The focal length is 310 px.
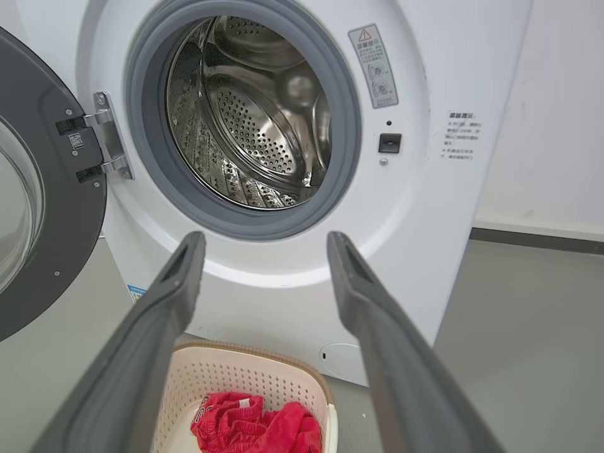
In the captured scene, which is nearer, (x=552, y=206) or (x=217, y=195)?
(x=217, y=195)

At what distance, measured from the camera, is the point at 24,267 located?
15.48 inches

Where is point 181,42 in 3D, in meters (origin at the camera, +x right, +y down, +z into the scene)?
(-0.166, -0.254, 0.407)

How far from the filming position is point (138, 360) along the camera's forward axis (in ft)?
0.209

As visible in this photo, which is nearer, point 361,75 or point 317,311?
point 361,75

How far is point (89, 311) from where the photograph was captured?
789mm

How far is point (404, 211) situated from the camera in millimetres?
392

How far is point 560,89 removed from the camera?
778 mm

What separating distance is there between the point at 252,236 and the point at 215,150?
0.390m

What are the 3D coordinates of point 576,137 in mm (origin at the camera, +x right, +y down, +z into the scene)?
(663, -217, 823)

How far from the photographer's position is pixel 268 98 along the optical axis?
754 mm

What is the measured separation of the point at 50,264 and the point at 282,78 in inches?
23.89

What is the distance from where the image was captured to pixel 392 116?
1.159ft

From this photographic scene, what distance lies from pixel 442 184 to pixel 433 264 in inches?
4.39

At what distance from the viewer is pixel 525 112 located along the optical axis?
821mm

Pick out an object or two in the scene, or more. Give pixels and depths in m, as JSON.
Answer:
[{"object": "metal hinge", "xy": [107, 135], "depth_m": 0.449}]

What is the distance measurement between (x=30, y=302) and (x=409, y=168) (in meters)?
0.562

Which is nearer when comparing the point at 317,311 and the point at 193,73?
the point at 317,311
